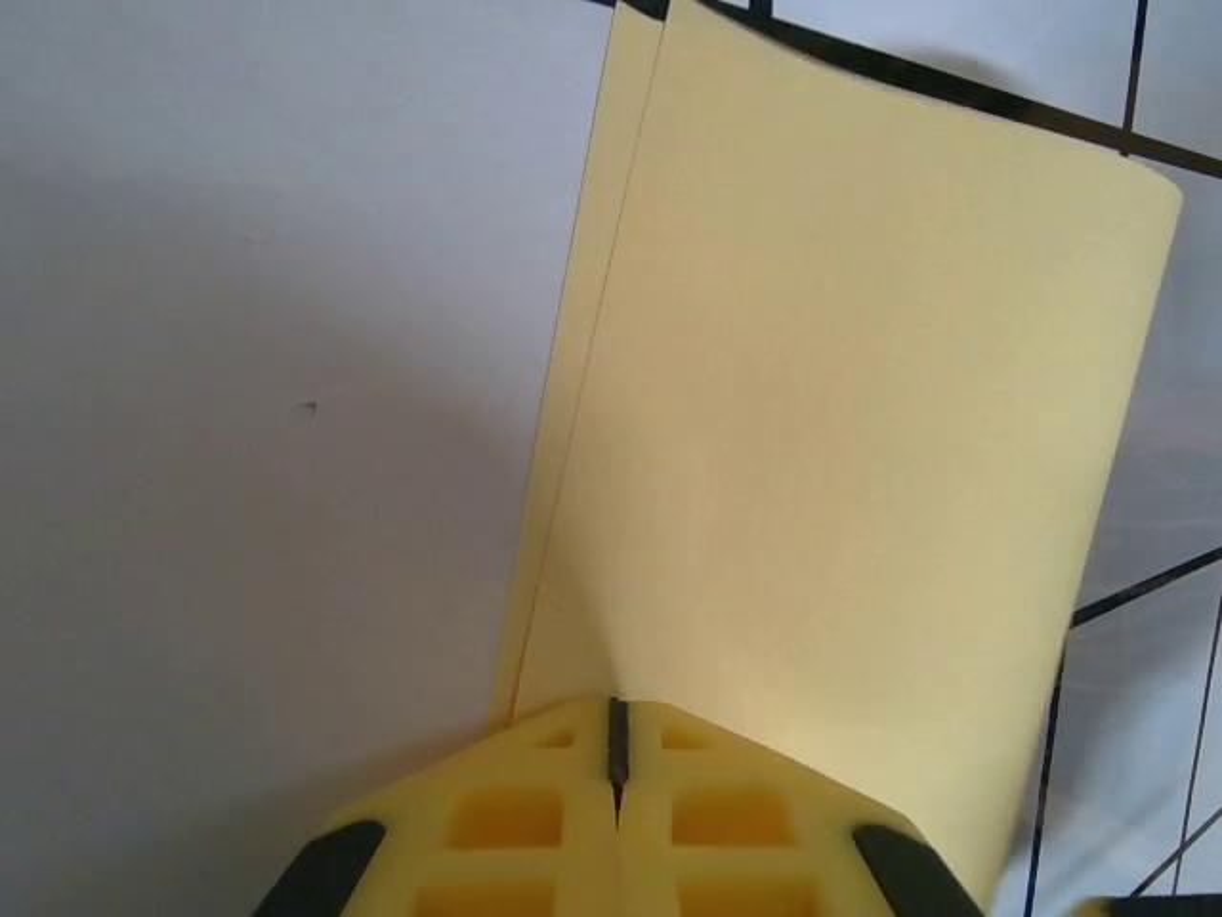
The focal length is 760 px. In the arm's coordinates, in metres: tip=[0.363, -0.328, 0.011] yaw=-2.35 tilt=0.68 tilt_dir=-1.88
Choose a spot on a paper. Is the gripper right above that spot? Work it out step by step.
Paper: pixel (841, 442)
Where the gripper would land: (607, 730)
Error right in the image ~ 0.040 m
Error up in the image ~ 0.034 m
Image right, in the arm's axes = (cos(yaw), sin(yaw)) = (cos(-2.35), sin(-2.35)) = (-0.703, -0.711)
Image up, in the arm's axes = (-sin(yaw), cos(yaw)) = (0.711, -0.703)
Move = error right * image right + error up * image up = 0.040 * (-0.703, -0.711) + 0.034 * (0.711, -0.703) = (-0.004, -0.052) m
Goal = tip + move = (0.363, -0.328) + (-0.004, -0.052) = (0.359, -0.380) m
Length of the move = sqrt((-0.004)**2 + (-0.052)**2) = 0.052 m
Lined up (within 0.02 m)? 0.052 >= 0.02, so no
